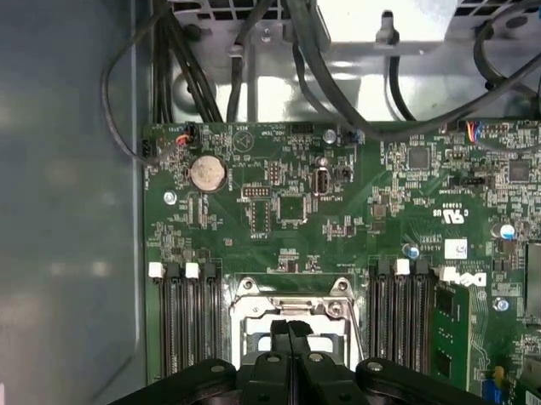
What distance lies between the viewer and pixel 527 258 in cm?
19.5

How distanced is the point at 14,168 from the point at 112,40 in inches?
3.79

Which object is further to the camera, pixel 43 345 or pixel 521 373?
pixel 521 373

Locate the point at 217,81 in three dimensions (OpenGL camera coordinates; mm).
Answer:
(-34, 77, -216)

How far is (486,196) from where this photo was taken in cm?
19.7

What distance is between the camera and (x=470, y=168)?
7.73 inches

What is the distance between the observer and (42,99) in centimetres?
11.8

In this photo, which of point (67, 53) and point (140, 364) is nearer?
point (67, 53)

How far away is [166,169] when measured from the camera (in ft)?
0.66

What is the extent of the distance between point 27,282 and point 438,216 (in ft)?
0.66

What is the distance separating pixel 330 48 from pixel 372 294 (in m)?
0.14

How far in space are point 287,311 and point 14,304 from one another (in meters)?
0.13

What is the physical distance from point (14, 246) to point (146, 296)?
0.11 metres

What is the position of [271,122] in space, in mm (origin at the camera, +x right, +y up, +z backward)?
(1, 47, -199)

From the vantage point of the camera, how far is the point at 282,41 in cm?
21.1

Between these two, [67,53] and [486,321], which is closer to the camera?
[67,53]

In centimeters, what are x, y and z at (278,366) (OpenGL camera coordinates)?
(0.2, -5.2, -10.5)

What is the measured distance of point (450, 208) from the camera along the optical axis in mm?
197

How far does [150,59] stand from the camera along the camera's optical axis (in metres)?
0.21

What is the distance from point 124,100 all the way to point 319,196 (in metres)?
0.12

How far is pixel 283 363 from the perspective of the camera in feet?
0.35

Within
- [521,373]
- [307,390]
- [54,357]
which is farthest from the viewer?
[521,373]

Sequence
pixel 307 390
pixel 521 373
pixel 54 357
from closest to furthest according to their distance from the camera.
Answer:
pixel 307 390 < pixel 54 357 < pixel 521 373
